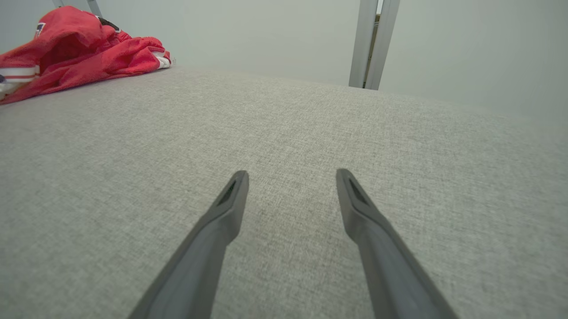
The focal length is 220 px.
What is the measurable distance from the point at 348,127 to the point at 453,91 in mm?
460

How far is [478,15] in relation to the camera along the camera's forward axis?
1.275 ft

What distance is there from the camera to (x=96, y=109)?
0.223 metres

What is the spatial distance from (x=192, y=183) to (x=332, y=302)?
9.7 centimetres

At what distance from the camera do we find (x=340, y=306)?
0.263ft

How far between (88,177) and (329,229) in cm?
15.5

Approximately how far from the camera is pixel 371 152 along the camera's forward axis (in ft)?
0.490

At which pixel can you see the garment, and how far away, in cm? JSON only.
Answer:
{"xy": [75, 53], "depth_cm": 27.1}

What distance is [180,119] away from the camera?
19.4 centimetres

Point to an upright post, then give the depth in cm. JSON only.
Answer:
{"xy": [361, 47], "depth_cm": 51.0}

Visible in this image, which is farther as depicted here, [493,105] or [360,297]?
[493,105]

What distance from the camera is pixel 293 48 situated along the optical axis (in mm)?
577

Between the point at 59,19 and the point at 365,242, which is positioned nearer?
the point at 365,242

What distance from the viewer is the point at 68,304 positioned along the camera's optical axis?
8.4 centimetres

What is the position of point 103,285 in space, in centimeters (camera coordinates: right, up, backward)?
(-7.6, -5.4, -8.9)

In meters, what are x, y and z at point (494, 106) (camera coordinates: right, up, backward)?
(0.457, 0.113, -0.458)

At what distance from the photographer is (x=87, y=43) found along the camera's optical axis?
0.889 ft

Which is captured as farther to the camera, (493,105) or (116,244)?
(493,105)

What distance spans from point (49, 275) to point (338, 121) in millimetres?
198
